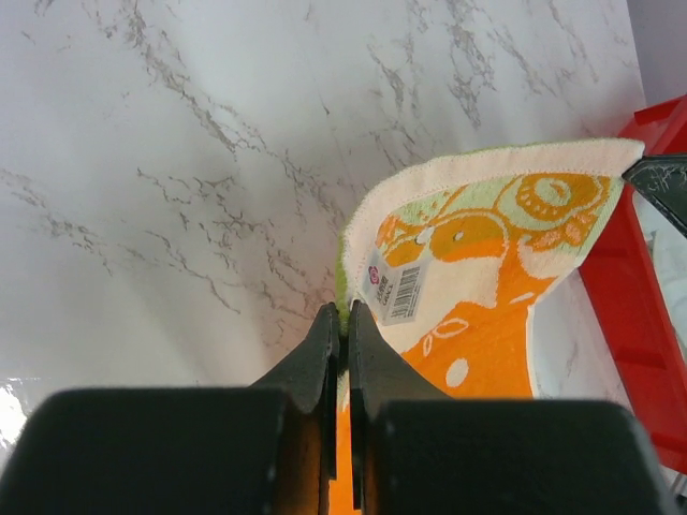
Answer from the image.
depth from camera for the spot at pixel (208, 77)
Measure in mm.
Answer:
247 mm
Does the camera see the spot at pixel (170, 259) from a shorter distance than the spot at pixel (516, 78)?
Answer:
yes
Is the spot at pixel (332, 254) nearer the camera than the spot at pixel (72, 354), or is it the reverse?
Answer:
the spot at pixel (72, 354)
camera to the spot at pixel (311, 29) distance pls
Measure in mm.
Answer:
287 mm
